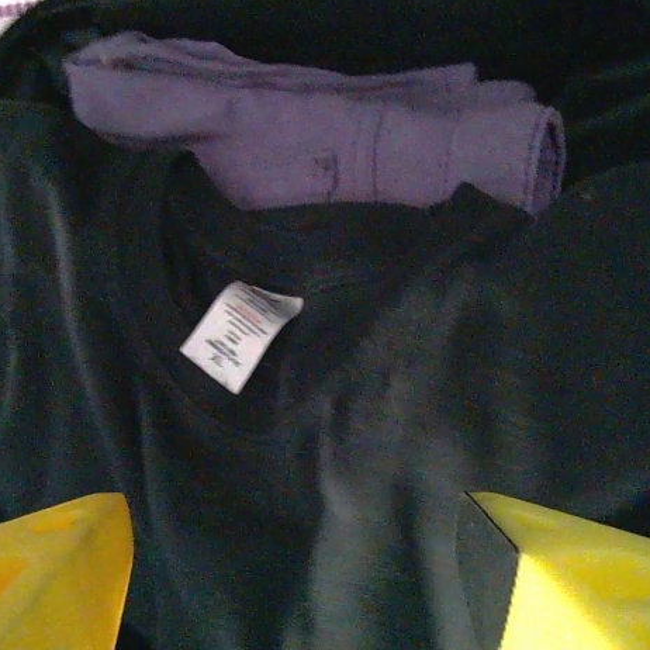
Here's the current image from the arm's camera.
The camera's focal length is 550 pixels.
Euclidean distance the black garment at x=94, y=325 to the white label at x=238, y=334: 6.3cm
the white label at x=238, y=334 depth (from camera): 22.2cm
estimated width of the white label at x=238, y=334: 4.1cm
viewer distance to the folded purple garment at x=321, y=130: 25.0cm
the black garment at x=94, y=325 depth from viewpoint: 23.5cm
